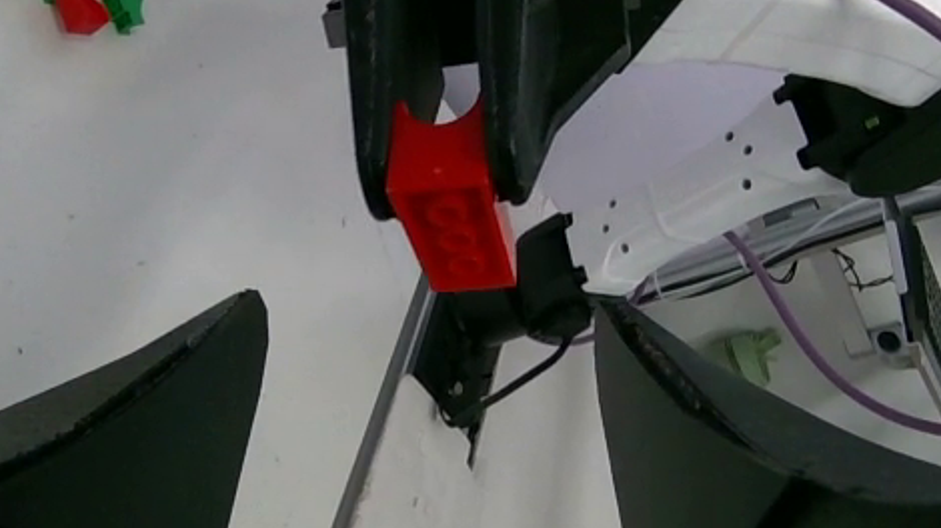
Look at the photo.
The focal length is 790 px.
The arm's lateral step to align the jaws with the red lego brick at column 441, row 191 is 3 mm to the right.
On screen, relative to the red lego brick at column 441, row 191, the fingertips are lower.
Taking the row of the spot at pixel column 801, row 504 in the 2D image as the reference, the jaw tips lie above it.
